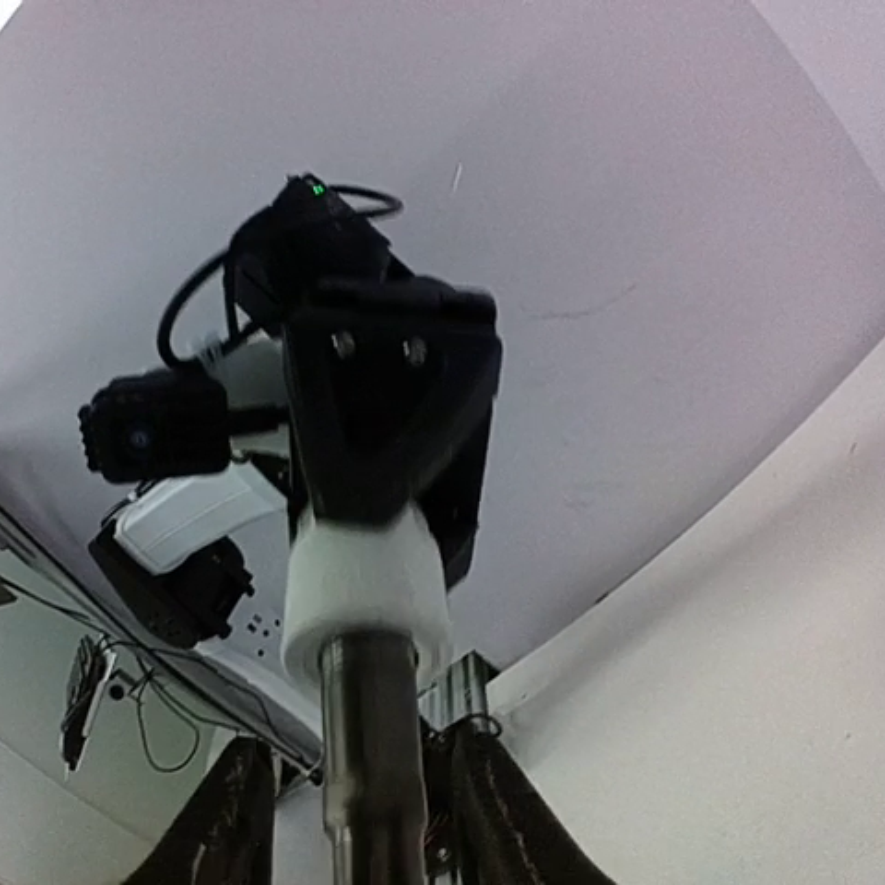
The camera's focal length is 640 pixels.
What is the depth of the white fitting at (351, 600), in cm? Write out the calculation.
Actual size ≈ 3.5 cm
Edges: (286, 605), (445, 594)
Size in pixels = √((445 − 286)² + (605 − 594)²) = 159 px
Depth = focal length × actual size / size in pixels = 640 × 3.5 / 159 = 14.1 cm
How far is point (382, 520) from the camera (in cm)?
14.1
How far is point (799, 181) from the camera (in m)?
0.518
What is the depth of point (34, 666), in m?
1.351
